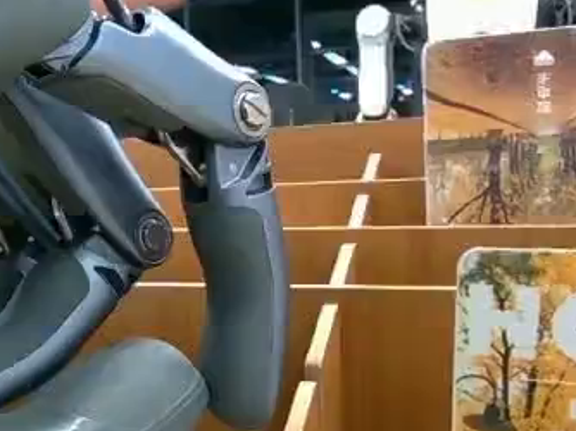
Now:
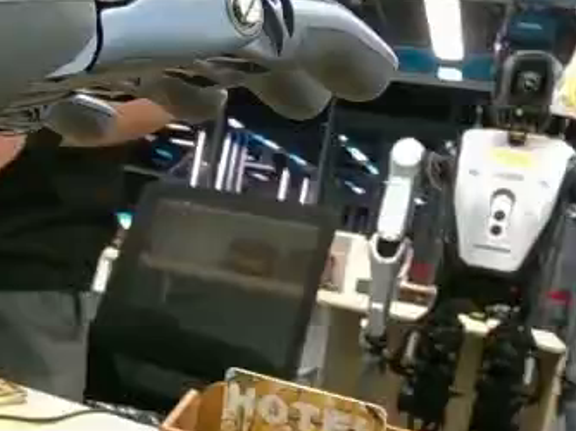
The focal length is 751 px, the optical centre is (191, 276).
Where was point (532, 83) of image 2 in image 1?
out of view
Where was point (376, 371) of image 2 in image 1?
hidden
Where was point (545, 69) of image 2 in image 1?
out of view
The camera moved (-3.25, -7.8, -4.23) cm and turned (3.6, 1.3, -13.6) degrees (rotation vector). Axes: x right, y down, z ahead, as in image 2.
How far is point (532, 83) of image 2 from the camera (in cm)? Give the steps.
In image 1: out of view, so can't triangulate
Depth ≈ 203.0 cm
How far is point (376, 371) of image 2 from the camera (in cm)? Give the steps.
In image 1: hidden, so can't triangulate
Depth ≈ 226.8 cm
